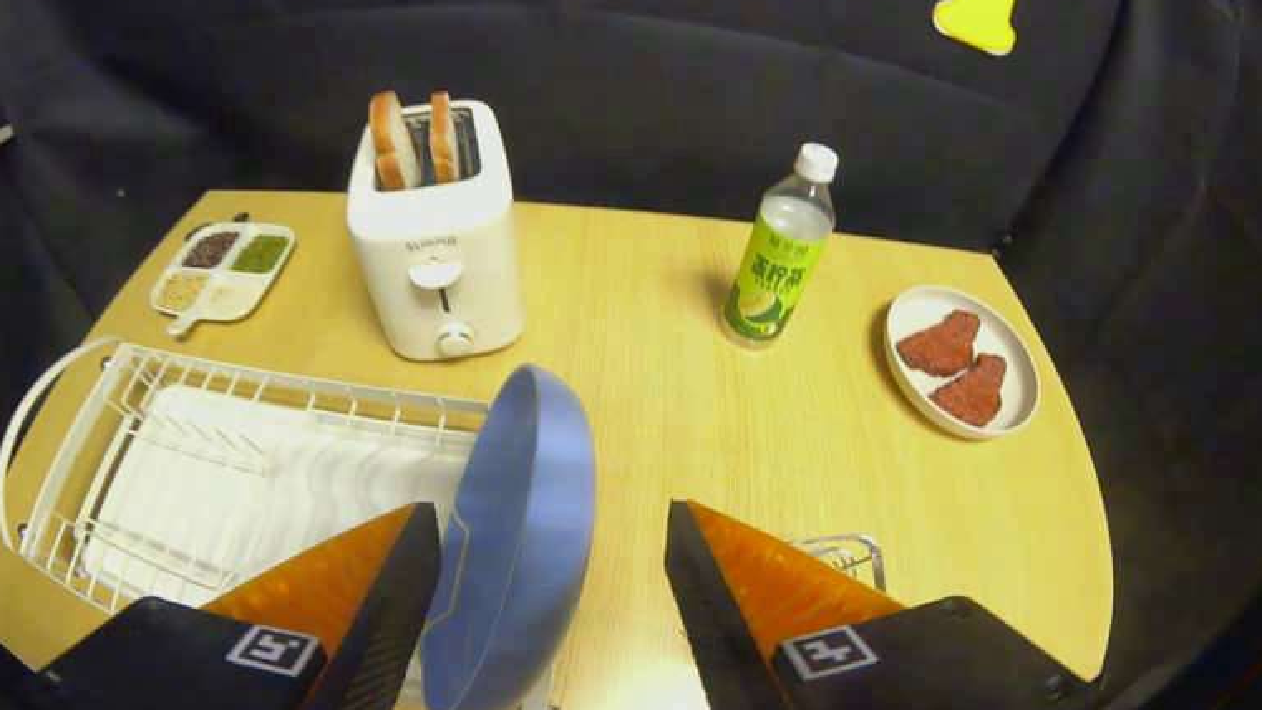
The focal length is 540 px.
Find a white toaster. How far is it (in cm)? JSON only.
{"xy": [431, 231], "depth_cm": 34.5}
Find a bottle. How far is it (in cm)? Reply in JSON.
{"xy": [793, 223], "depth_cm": 37.6}
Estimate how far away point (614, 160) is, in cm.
65.0
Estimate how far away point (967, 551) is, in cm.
30.4
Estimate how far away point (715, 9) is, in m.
0.493
